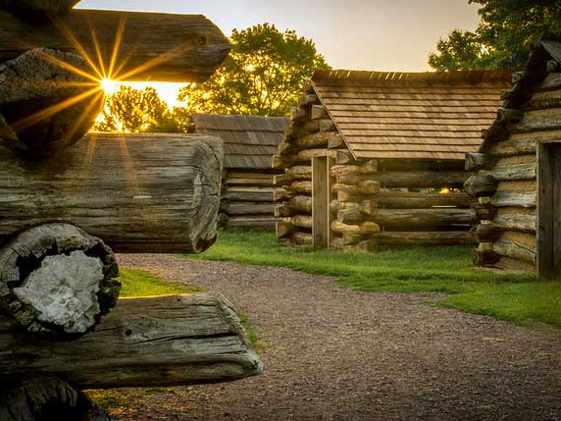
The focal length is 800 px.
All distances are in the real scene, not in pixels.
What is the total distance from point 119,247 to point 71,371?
24.2 inches

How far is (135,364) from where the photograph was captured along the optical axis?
3.78 meters

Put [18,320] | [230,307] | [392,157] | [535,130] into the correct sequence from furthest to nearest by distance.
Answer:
[392,157], [535,130], [230,307], [18,320]

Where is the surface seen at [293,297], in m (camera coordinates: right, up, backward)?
(0.18, -1.20, -11.00)

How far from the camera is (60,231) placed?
346 cm

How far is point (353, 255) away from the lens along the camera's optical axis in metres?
16.8

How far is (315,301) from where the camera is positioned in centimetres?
1063

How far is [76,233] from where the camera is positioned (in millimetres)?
3471

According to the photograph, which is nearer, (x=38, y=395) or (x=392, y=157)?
(x=38, y=395)

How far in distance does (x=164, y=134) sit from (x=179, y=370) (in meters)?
1.15

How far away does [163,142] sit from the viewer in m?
3.84

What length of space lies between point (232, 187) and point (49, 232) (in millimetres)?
22980

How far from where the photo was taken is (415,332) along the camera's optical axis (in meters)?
8.50

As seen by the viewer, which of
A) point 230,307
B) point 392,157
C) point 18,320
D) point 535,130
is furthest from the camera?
point 392,157

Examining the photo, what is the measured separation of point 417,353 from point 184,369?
4.04 metres

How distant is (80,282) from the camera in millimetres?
3402

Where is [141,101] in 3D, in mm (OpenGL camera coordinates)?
(-8580, 6729, -49053)

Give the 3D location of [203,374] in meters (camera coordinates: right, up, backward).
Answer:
(-0.38, -0.80, -3.88)

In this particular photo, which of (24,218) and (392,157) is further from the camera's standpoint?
(392,157)

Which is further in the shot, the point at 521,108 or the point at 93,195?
the point at 521,108

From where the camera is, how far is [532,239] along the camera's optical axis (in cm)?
1336

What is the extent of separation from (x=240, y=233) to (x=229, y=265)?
953 centimetres

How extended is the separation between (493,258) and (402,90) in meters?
6.45
